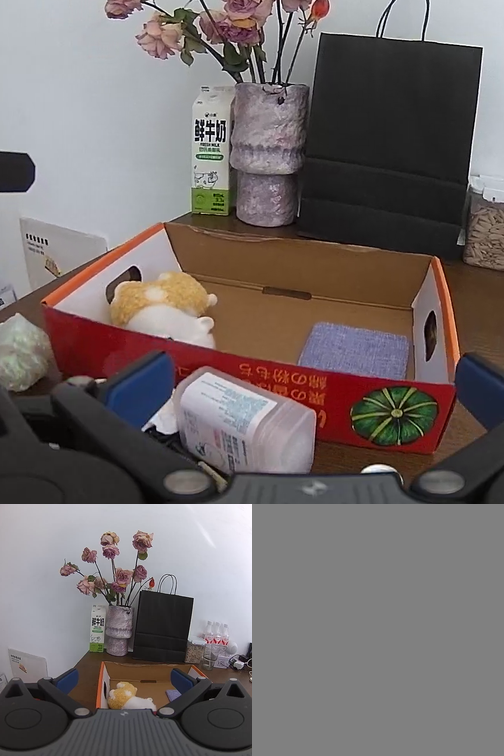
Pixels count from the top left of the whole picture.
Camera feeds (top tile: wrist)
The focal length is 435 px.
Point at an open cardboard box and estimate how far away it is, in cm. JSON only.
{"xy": [256, 374], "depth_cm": 28.5}
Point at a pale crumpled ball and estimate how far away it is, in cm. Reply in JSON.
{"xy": [17, 353], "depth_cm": 28.5}
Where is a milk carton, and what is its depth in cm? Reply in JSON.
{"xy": [211, 153], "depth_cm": 75.1}
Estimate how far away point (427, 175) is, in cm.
62.4
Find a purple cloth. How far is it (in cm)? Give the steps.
Pixel: (355, 351)
Opposite edges: (305, 343), (408, 360)
Size in pixels = √((408 − 305)² + (360 − 343)²) = 104 px
Real size ≈ 10.1 cm
Depth = focal length × real size ÷ size in pixels = 435 × 10.1 ÷ 104 = 42.2 cm
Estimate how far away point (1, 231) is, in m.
1.239
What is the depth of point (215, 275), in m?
0.531
